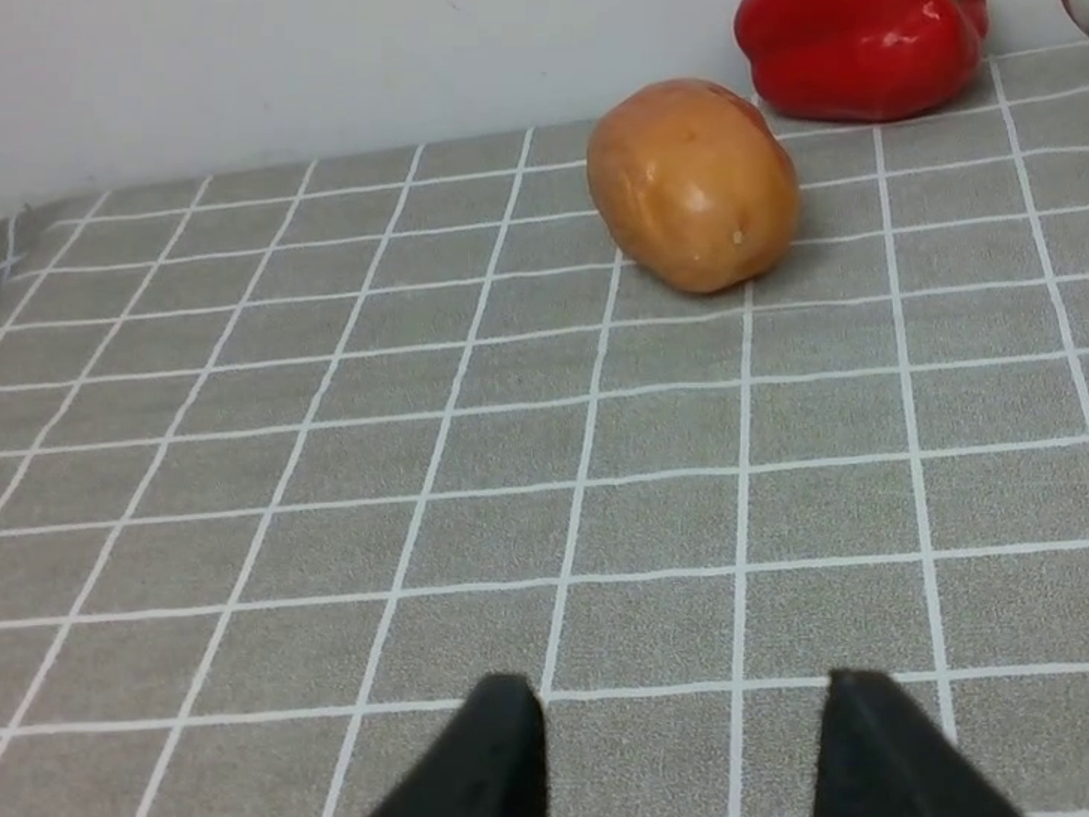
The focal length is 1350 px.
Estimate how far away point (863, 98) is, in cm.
49.2
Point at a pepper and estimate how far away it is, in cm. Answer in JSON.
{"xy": [860, 24], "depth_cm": 47.6}
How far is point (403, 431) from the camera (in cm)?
41.6
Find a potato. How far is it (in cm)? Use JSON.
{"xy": [687, 162], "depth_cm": 40.7}
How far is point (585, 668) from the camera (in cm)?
33.0
